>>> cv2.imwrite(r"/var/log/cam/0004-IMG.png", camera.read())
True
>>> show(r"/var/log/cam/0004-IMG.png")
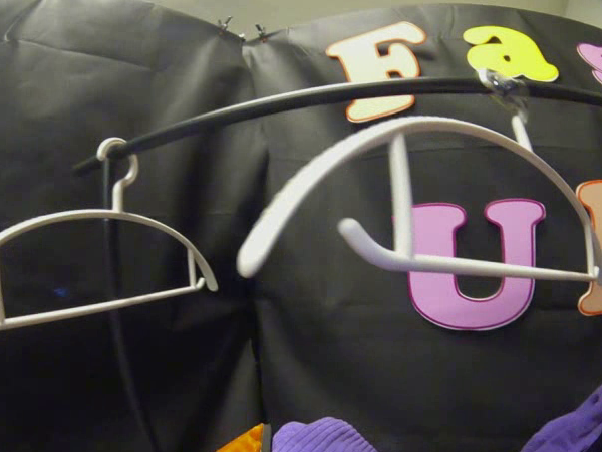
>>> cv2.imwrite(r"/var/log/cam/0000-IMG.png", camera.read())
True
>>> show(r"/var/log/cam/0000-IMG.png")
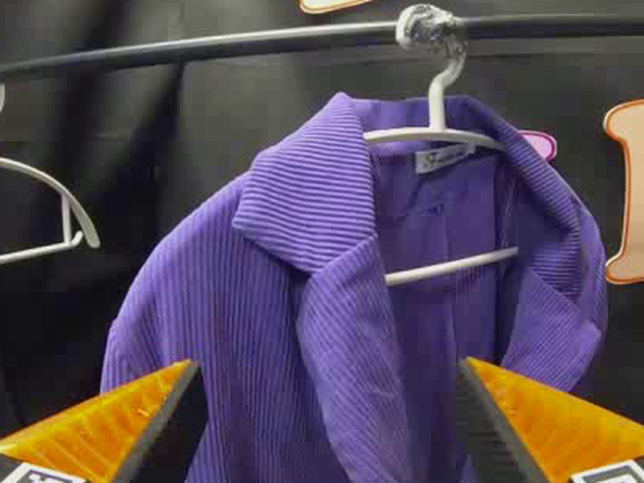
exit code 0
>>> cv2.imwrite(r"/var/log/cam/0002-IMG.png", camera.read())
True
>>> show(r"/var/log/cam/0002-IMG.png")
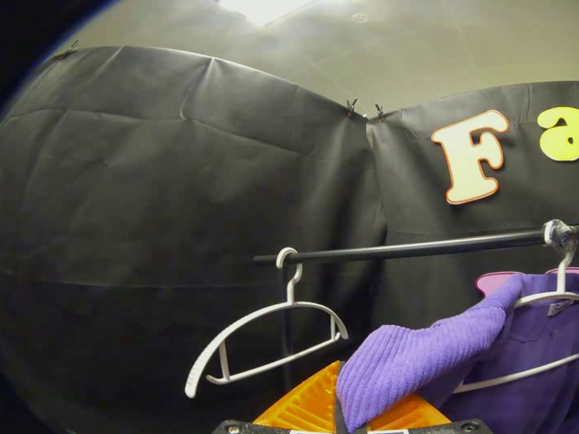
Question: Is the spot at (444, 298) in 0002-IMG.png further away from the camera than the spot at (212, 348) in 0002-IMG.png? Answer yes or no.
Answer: yes

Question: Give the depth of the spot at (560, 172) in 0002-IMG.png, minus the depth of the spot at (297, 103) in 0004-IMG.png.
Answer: 154mm

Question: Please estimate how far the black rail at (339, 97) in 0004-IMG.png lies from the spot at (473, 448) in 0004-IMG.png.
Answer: about 711mm

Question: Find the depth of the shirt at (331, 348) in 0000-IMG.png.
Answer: about 204mm

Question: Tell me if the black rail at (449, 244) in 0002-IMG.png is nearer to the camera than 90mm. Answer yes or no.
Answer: no

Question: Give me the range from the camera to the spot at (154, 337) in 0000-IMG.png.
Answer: about 200mm

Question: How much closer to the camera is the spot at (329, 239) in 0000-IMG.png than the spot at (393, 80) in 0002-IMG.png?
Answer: 871mm

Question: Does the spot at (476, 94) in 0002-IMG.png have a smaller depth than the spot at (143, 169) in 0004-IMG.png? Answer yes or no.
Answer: no

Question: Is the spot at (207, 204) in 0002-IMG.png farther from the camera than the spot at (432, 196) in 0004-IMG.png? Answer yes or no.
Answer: no

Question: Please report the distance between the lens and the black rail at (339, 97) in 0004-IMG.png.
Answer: about 229mm

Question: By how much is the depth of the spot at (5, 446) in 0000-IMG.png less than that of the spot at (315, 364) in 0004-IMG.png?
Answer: 551mm

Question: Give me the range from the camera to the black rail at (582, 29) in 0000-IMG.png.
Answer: about 272mm

